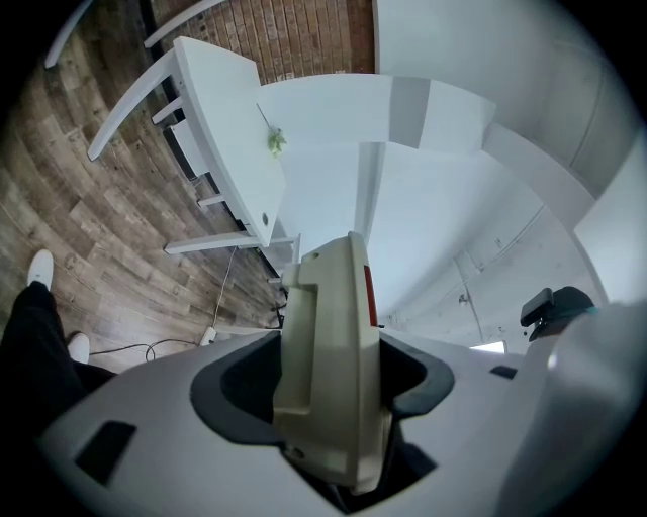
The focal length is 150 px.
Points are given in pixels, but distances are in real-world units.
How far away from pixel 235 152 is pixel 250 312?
1.73 m

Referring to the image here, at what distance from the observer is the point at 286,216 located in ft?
4.51

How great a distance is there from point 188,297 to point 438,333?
11.349 feet

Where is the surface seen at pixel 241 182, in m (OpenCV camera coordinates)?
(-0.284, -0.260, 0.453)

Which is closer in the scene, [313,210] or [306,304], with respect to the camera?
[306,304]

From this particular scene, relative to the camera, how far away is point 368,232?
1503 mm

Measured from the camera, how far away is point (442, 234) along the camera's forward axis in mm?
1486

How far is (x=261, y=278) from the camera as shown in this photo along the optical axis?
2.06 metres

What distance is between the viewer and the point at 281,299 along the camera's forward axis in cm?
279.1

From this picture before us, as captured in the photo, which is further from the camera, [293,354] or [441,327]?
[441,327]

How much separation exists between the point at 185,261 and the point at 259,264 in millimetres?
1185

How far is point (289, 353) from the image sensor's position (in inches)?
3.80

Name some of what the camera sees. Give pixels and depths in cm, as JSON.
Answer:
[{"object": "white table", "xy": [227, 131], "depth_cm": 33.1}]

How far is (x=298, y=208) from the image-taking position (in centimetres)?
130.1

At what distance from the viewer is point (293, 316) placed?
10.6cm

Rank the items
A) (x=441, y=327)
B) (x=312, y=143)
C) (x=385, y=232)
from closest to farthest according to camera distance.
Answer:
1. (x=312, y=143)
2. (x=385, y=232)
3. (x=441, y=327)

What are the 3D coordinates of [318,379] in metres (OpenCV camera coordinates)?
(-0.003, 0.073, 0.078)

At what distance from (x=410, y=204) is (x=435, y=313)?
219.6 cm
